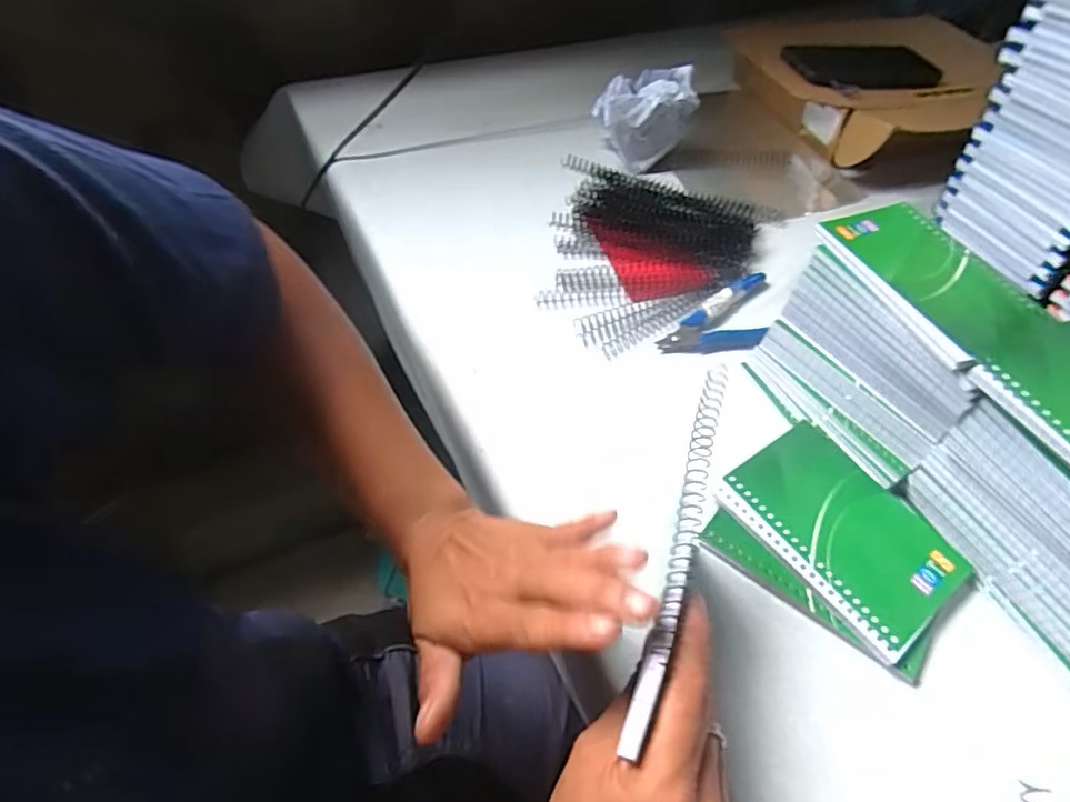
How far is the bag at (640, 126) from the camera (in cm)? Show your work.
Edges: (644, 70), (644, 174)
Actual span: about 10.6 cm
Span in the image = 174 - 70 = 104 px
Focal length: about 630 px
Depth = focal length * actual span / span in the image = 630 * 10.6 / 104 = 64.2 cm
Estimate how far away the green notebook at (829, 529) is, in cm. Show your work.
Edges: (755, 452), (932, 627)
Actual span: about 14.9 cm
Span in the image = sqrt((932 - 755)^2 + (627 - 452)^2) = 249 px
Depth = focal length * actual span / span in the image = 630 * 14.9 / 249 = 37.7 cm
